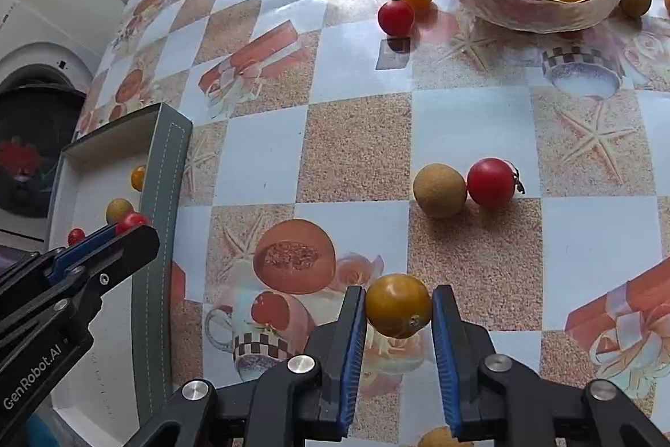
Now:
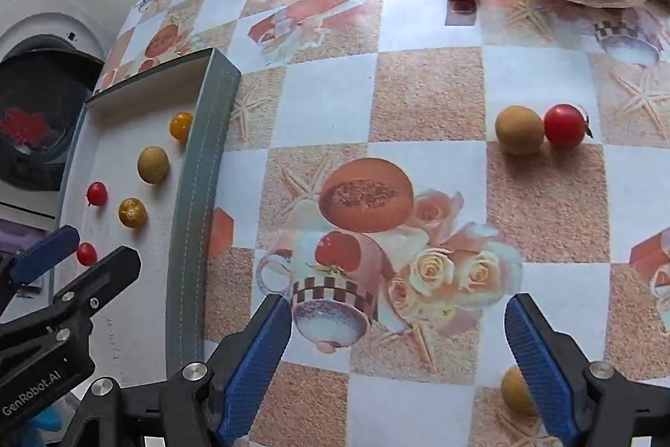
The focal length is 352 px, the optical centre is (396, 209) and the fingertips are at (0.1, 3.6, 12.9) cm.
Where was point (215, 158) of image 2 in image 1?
[170, 212]
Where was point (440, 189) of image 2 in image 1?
[362, 253]
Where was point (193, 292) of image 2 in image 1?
[157, 337]
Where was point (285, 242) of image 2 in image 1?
[226, 299]
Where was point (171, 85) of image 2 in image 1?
[131, 137]
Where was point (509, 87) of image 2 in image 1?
[437, 138]
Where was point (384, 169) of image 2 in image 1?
[309, 231]
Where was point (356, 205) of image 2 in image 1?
[284, 266]
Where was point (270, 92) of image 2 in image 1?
[214, 147]
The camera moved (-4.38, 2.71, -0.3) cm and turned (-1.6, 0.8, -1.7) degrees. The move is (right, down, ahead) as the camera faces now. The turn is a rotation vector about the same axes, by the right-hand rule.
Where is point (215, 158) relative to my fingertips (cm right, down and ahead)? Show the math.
Same point in image 1: (170, 212)
Lens distortion: too large to triangulate
Estimated depth: about 21.2 cm
Right of the camera: about -12.1 cm
Down from the camera: about -3.4 cm
Offset = (right, down, depth) - fingertips = (-12.1, -3.4, 21.2) - (0.1, 3.6, 12.9) = (-12.2, -7.0, 8.3) cm
Would closing now pinch that exact spot? no
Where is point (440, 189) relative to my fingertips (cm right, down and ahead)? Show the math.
Same point in image 1: (362, 253)
Lens distortion: small
Corrected for the turn = (362, 253) rotated by (1.6, -0.8, 1.7) degrees = (356, 242)
Disparity in x = 356 - 440 = -84 px
Pixels from centre = 356 - 396 = -40 px
Depth = (focal length * move right - pixels from centre * move ahead) / disparity = (352 * (-4.38) - (-40) * (-0.3)) / (-84) = (-1541.76 - 12) / (-84) = -1553.76 / (-84) = 18.5 cm
Right of the camera = (x - centre x) * depth / focal length = (440 - 396) * 18.5 / 352 = 2.3 cm
Down from the camera = (y - centre y) * depth / focal length = (189 - 209) * 18.5 / 352 = -1.1 cm
Offset = (right, down, depth) - fingertips = (2.3, -1.1, 18.5) - (0.1, 3.6, 12.9) = (2.2, -4.7, 5.6) cm
Would closing now pinch that exact spot? no
